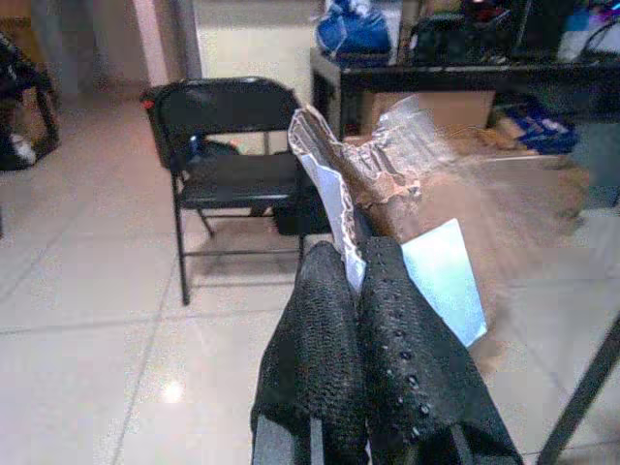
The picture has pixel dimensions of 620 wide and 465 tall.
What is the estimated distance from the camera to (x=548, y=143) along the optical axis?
136.8 cm

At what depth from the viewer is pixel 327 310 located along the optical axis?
0.219ft

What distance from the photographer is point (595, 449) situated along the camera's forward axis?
85.1 cm

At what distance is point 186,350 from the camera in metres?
1.088

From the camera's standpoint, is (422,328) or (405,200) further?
(405,200)

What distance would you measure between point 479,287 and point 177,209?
3.692ft

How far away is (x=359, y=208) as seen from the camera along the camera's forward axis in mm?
126

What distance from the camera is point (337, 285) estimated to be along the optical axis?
0.073 metres

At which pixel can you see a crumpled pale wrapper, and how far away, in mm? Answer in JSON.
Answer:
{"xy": [387, 165], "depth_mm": 134}

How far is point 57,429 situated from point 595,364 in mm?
1101

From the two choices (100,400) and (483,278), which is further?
(100,400)

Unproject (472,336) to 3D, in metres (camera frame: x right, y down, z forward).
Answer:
(0.046, 0.030, 0.114)

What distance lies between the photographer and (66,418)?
3.007 ft

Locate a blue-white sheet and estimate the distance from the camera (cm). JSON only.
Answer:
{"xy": [446, 276], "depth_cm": 11.6}

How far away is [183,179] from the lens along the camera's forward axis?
4.019 feet

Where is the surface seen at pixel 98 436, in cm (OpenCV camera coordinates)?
(-48.2, 45.9, 88.4)

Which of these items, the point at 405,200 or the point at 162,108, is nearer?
the point at 405,200
